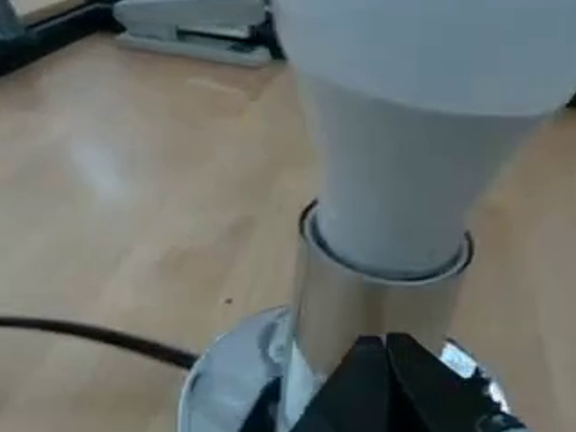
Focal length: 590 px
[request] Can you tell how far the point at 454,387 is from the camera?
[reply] 3.1 in.
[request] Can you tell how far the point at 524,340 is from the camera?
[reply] 8.7 in.
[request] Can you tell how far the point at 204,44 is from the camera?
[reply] 19.1 in.
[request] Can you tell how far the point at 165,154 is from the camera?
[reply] 13.2 in.
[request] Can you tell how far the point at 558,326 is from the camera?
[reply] 9.1 in.
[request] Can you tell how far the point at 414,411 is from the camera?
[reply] 2.9 in.
